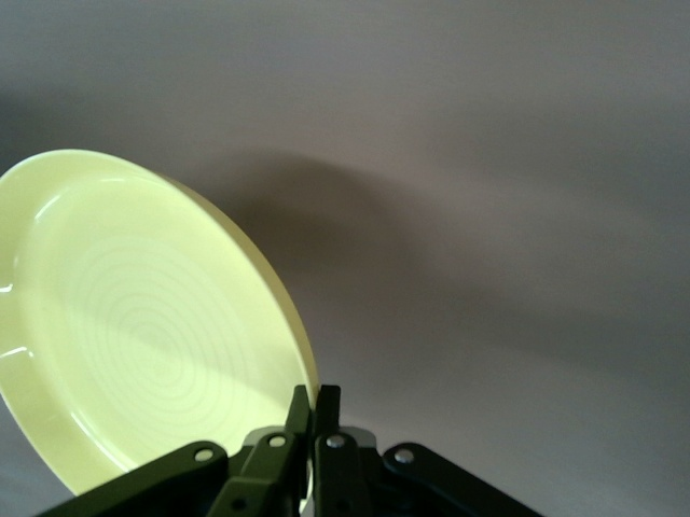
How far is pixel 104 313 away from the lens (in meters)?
0.195

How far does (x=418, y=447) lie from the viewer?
11.3 cm

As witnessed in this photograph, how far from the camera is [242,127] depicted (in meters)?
0.239

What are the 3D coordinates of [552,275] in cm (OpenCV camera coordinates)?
(11.2, 0.8, 22.7)

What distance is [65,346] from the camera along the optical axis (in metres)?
0.210

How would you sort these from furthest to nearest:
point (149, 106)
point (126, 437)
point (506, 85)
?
point (149, 106)
point (126, 437)
point (506, 85)

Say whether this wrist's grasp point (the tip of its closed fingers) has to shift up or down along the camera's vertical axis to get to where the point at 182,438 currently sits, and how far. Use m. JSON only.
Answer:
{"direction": "down", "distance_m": 0.027}

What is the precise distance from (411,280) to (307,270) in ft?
0.222

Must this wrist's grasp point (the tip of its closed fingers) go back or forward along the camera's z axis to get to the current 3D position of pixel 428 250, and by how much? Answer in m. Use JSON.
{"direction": "forward", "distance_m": 0.078}

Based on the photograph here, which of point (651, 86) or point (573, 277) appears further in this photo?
point (573, 277)

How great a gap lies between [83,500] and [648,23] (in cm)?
24.8

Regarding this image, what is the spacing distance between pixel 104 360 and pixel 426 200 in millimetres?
185

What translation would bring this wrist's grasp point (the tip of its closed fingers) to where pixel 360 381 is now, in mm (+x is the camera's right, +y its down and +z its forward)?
(20, 30, 143)

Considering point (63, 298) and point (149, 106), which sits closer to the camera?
point (63, 298)

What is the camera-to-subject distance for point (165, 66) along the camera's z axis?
235 millimetres

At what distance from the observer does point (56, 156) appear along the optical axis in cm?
14.9

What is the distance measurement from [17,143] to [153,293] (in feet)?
0.690

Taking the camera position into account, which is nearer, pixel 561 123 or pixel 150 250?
pixel 150 250

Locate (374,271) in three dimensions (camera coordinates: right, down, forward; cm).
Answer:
(1.7, 0.7, 25.9)

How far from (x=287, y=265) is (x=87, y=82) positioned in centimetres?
16.6

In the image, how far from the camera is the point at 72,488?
7.92 inches

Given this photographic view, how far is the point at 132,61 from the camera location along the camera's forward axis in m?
0.239

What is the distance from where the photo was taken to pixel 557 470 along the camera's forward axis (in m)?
0.294

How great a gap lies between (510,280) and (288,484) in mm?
176

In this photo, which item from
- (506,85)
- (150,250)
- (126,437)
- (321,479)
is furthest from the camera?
(126,437)

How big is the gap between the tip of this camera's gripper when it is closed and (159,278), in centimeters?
8.7

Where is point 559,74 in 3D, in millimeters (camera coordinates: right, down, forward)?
(94, -83, 184)
